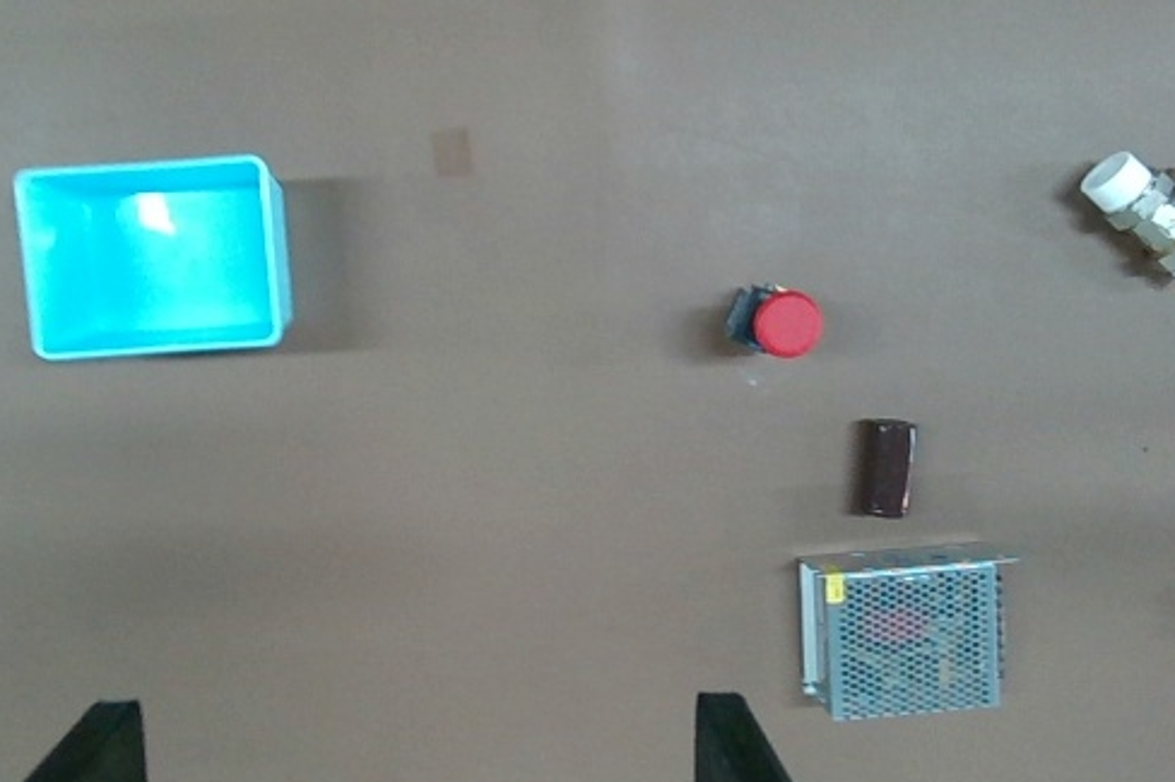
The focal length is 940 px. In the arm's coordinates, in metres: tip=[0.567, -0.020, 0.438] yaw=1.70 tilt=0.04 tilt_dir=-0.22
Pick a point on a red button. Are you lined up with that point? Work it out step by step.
Red button: pixel (790, 321)
Going straight down, the gripper lands at: (477, 379)
Offset right in the image ≈ 0.180 m
Offset up in the image ≈ 0.040 m
Image right, in the arm's axes = (cos(yaw), sin(yaw)) = (cos(1.70), sin(1.70)) = (-0.129, 0.992)
Image up, in the arm's axes = (-sin(yaw), cos(yaw)) = (-0.992, -0.129)
Move = offset right · image right + offset up · image up = 0.180 · (-0.129, 0.992) + 0.040 · (-0.992, -0.129) = (-0.063, 0.173) m
Goal = tip + move = (0.567, -0.020) + (-0.063, 0.173) = (0.504, 0.153) m
Length of the move = √((-0.063)² + 0.173²) = 0.184 m
Lined up (within 0.02 m)? 0.184 ≥ 0.02, so no
